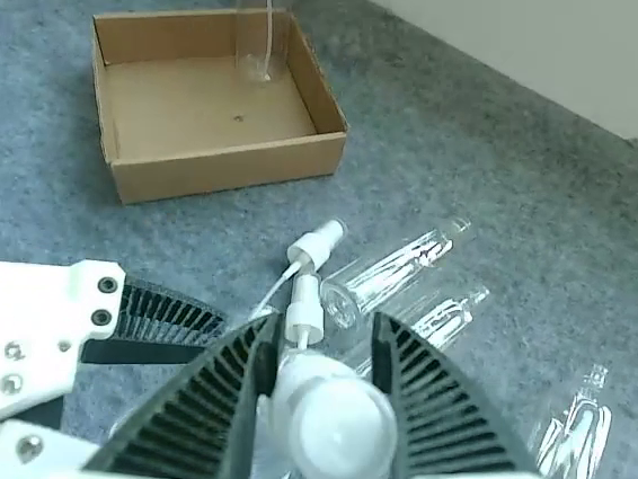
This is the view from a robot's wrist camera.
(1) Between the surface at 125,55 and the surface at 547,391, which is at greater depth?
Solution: The surface at 125,55
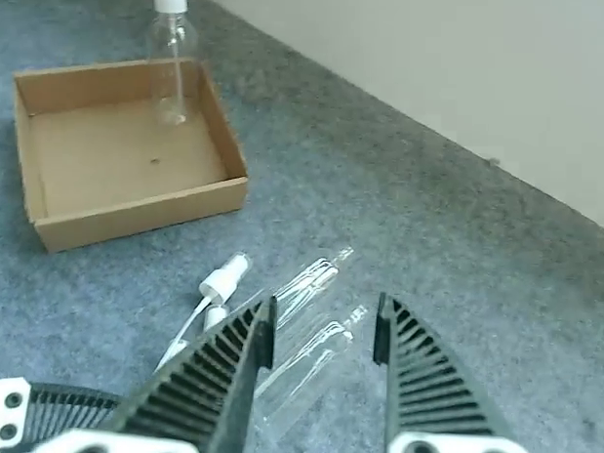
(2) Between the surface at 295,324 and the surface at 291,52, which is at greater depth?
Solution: The surface at 291,52
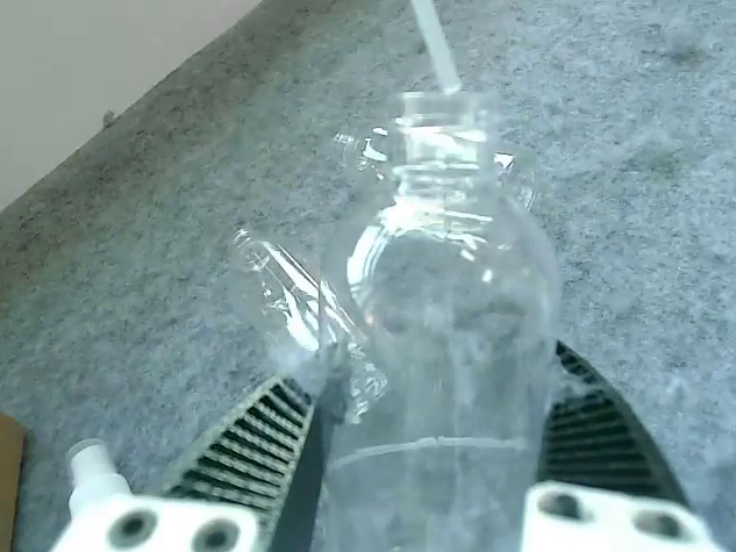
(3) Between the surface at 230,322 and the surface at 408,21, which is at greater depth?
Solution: The surface at 408,21
